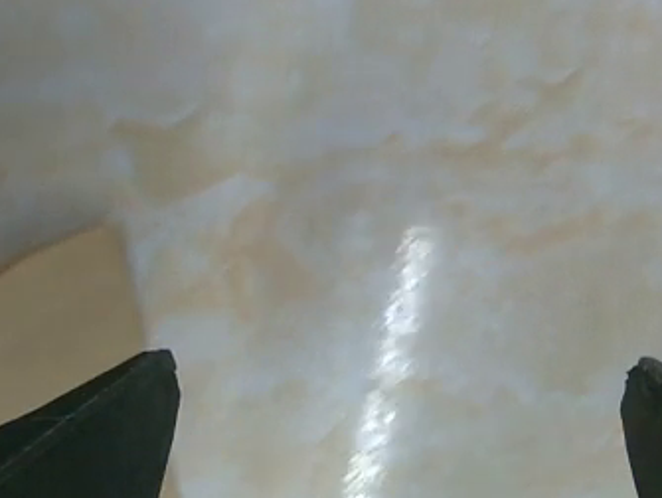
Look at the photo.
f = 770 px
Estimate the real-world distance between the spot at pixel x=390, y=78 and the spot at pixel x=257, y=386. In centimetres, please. 12.2
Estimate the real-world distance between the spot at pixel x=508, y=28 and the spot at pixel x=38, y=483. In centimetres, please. 24.9
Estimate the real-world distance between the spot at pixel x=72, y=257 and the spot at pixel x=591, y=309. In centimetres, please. 20.3
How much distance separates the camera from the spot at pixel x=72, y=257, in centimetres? 25.7
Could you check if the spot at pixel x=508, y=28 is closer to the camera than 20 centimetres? No
